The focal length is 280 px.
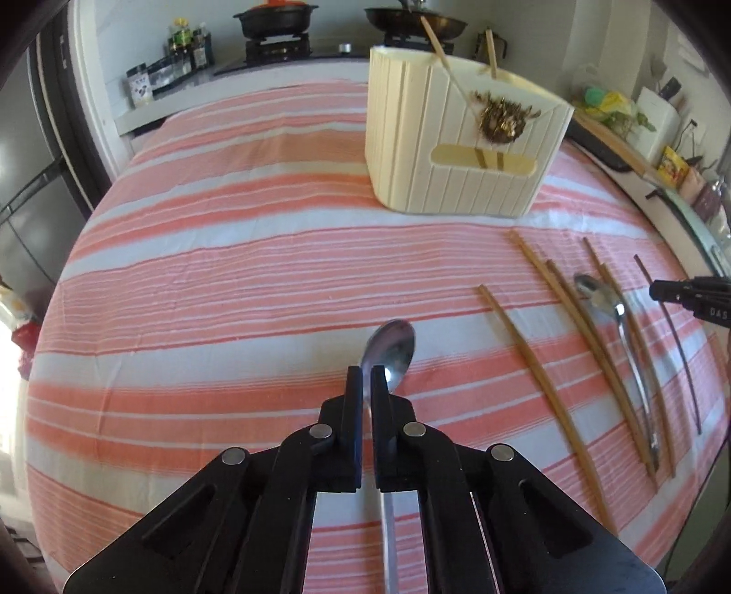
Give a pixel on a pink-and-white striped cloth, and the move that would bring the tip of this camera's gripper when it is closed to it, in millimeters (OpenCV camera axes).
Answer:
(228,255), offset (-97, -68, 55)

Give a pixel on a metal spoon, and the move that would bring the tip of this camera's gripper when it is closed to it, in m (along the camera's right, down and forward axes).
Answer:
[392,349], offset (0.015, -0.011, 0.007)

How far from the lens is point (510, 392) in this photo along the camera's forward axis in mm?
141

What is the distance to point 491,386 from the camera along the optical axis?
0.470 ft

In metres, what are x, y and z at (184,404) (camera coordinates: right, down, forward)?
(-0.099, 0.057, 0.127)

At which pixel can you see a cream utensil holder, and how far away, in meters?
(460, 151), 0.173 meters

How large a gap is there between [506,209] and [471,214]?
0.117 ft

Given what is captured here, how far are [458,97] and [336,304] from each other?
0.509 ft

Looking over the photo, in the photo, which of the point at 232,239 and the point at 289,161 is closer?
the point at 232,239

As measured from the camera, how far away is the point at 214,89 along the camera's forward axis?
0.400 metres

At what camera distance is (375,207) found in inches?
8.71

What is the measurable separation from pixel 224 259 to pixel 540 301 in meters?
0.233

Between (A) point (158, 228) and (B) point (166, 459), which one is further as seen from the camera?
(A) point (158, 228)

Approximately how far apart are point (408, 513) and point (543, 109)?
265mm

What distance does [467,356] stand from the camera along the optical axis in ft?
0.503

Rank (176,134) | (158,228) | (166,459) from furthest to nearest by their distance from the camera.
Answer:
(176,134) > (158,228) > (166,459)

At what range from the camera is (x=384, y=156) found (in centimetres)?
19.1

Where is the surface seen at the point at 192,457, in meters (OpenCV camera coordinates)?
(-0.090, 0.081, 0.112)

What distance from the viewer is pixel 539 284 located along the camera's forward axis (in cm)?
18.7

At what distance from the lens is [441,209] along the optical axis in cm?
21.7
